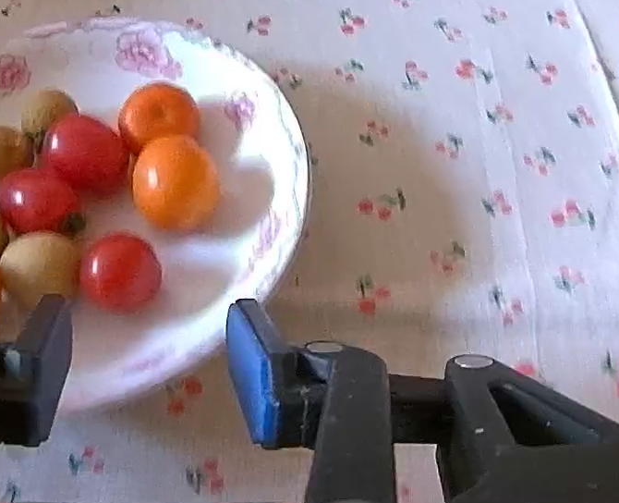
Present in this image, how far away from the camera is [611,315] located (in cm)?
24.6

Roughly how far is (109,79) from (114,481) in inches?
6.88

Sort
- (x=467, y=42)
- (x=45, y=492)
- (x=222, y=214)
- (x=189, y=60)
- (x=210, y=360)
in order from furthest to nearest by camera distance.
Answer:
(x=467, y=42)
(x=189, y=60)
(x=222, y=214)
(x=210, y=360)
(x=45, y=492)

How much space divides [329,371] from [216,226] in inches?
6.49

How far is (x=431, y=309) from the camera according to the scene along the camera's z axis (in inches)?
9.89

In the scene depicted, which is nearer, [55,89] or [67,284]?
[67,284]

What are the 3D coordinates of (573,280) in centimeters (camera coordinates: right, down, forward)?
(10.4, 1.4, 25.5)

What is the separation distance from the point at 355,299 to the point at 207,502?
90mm

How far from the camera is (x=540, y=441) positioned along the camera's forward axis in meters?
0.085

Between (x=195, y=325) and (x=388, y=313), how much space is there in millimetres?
70

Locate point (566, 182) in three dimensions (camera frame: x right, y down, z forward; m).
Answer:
(0.111, -0.026, 0.280)

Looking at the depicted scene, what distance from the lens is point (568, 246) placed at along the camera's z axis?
0.264 m

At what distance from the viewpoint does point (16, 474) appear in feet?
0.699

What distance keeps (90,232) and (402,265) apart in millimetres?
120

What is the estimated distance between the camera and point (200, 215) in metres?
0.247

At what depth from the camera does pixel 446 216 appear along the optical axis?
27.4cm

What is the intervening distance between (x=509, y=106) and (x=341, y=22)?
0.315 feet

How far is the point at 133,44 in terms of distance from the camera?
28.8cm

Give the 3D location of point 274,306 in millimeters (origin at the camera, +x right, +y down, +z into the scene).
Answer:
(-12, 20, 251)

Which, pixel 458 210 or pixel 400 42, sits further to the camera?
pixel 400 42

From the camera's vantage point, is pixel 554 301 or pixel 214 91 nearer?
pixel 554 301

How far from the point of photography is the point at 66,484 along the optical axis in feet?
0.698

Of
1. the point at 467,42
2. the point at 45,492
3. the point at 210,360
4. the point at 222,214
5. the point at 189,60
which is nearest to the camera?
the point at 45,492
